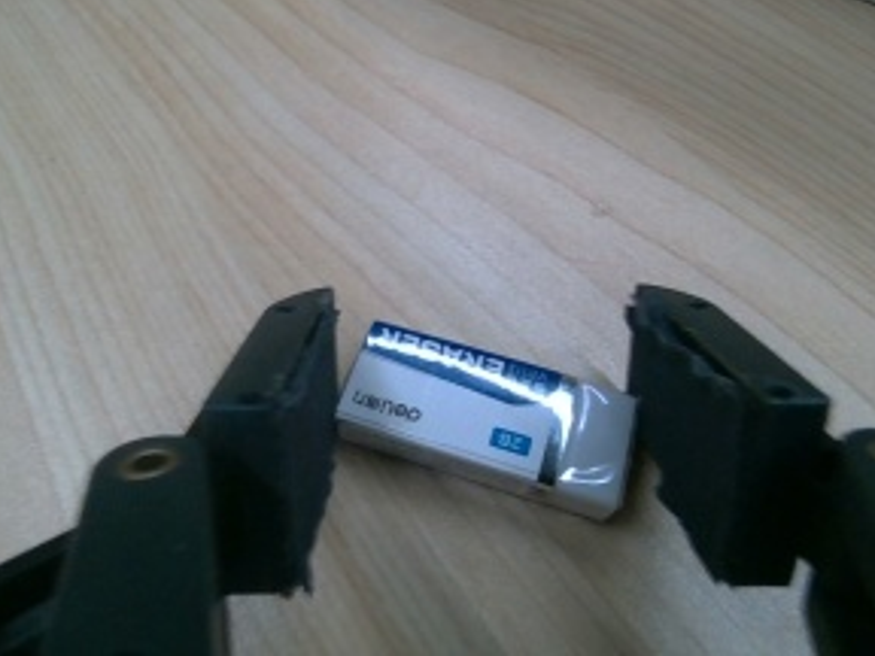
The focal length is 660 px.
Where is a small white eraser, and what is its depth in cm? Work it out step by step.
Pixel: (478, 420)
Edge pixels: (349, 371), (630, 461)
Size in pixels = √((630 - 349)² + (461 - 371)²) = 295 px
True size ≈ 3.8 cm
Depth = focal length · true size / size in pixels = 660 · 3.8 / 295 = 8.5 cm
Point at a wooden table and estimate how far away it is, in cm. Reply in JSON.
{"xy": [92, 156], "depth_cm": 13.7}
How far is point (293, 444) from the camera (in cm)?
6.7
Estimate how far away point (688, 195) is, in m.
0.131
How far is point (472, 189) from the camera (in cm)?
13.2
